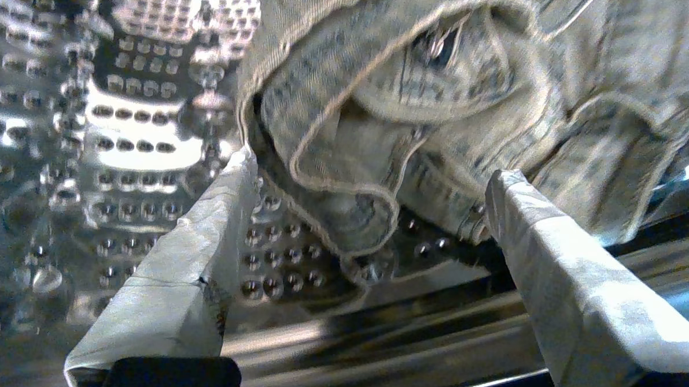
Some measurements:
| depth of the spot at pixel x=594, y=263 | 3.0 in. |
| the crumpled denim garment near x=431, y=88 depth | 7.2 in. |
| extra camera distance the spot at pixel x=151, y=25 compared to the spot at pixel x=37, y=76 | 2.7 in. |
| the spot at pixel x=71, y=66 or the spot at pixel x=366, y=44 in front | The spot at pixel x=366, y=44. |
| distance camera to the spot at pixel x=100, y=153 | 9.0 in. |
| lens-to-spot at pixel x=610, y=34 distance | 7.2 in. |
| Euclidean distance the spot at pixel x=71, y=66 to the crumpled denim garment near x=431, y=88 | 9.9 in. |
